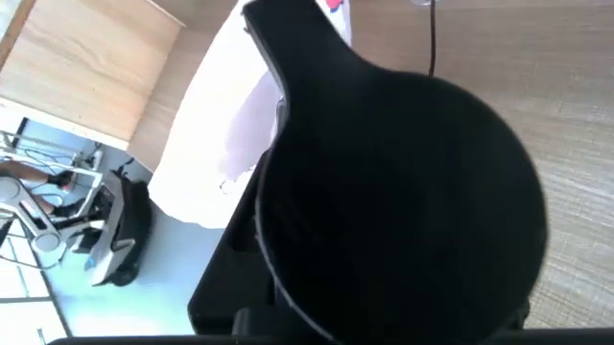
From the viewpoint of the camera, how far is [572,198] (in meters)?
0.26

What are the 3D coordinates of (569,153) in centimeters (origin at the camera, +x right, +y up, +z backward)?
(23.0, 1.5, -26.8)

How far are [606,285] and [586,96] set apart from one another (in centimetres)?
16.1

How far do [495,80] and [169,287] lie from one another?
5.380 feet

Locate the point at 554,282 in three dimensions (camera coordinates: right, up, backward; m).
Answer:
(0.201, -0.090, -0.248)

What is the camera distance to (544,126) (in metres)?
0.29

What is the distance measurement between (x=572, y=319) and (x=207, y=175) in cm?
41.8

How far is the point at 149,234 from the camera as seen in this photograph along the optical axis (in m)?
1.79

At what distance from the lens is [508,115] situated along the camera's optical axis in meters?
0.31

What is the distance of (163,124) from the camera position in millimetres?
690

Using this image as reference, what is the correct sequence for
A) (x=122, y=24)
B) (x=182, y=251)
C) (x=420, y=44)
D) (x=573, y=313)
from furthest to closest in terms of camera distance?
1. (x=182, y=251)
2. (x=122, y=24)
3. (x=420, y=44)
4. (x=573, y=313)

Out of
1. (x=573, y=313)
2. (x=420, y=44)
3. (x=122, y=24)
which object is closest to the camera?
(x=573, y=313)

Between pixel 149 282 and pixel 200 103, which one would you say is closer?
pixel 200 103

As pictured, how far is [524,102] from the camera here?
0.994 feet

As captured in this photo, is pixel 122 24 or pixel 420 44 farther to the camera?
pixel 122 24

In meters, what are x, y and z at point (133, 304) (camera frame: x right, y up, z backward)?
(-0.919, -0.719, -1.659)

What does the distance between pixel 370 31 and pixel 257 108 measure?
0.644ft

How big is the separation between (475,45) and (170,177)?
16.52 inches

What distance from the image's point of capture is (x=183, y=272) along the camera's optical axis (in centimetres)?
150.8

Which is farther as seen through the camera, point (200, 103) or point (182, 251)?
point (182, 251)

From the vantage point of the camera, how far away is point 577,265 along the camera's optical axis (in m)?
0.24

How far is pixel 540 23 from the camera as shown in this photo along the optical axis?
1.042ft

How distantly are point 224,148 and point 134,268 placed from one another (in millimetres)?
1663
